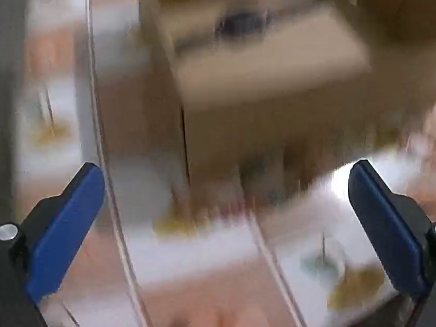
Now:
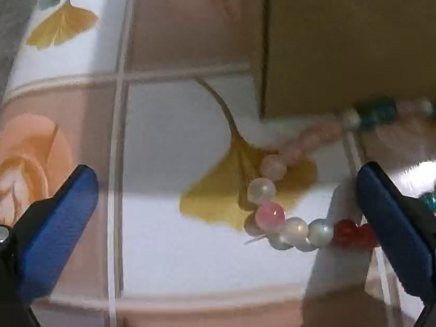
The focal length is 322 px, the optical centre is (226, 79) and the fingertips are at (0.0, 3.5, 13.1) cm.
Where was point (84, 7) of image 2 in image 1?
[63, 118]
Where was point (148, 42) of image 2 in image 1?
[113, 143]
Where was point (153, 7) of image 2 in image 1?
[112, 117]
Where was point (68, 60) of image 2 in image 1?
[64, 159]
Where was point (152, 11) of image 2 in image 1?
[113, 121]
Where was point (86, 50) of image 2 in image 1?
[76, 154]
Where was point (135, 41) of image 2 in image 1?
[104, 143]
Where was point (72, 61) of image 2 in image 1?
[67, 159]
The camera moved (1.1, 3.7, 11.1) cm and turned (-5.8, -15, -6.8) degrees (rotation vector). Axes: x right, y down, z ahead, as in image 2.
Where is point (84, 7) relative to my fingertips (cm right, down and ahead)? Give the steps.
Same point in image 1: (63, 118)
Lens distortion: too large to triangulate
Estimated depth ≈ 17.6 cm
Right of the camera ≈ -8.5 cm
Down from the camera ≈ -4.3 cm
Offset = (right, down, depth) − fingertips = (-8.5, -4.3, 17.6) − (0.0, 3.5, 13.1) = (-8.5, -7.8, 4.5) cm
Would closing now pinch that exact spot? no
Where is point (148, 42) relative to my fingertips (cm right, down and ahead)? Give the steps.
Same point in image 1: (113, 143)
Lens distortion: too large to triangulate
Estimated depth ≈ 15.7 cm
Right of the camera = (x − centre x) × depth ÷ focal length = (148 − 226) × 15.7 ÷ 322 = -3.8 cm
Down from the camera = (y − centre y) × depth ÷ focal length = (42 − 79) × 15.7 ÷ 322 = -1.8 cm
Offset = (right, down, depth) − fingertips = (-3.8, -1.8, 15.7) − (0.0, 3.5, 13.1) = (-3.8, -5.3, 2.6) cm
Would closing now pinch that exact spot? no
